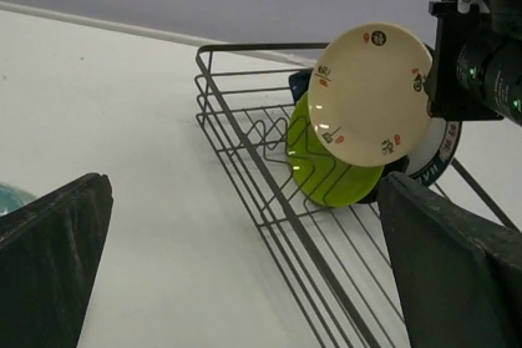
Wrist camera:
- Left or right of the gripper: the lime green plate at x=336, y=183? Use a full sentence.
- Measured against the claw, the lime green plate lies right.
- Robot self-check: advance 10 cm in gripper direction; still short of the lime green plate?
- yep
